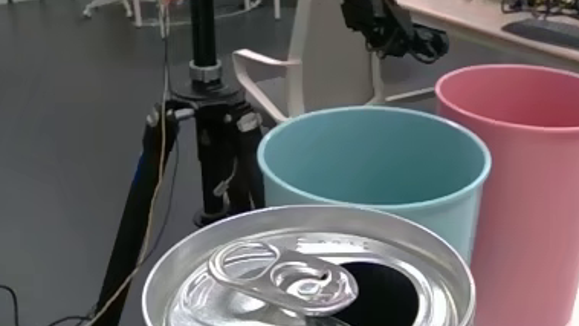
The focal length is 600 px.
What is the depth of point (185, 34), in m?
4.778
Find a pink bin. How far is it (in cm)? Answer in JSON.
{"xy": [552, 149], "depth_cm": 46.3}
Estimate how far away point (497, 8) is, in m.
2.257
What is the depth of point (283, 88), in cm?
229.4
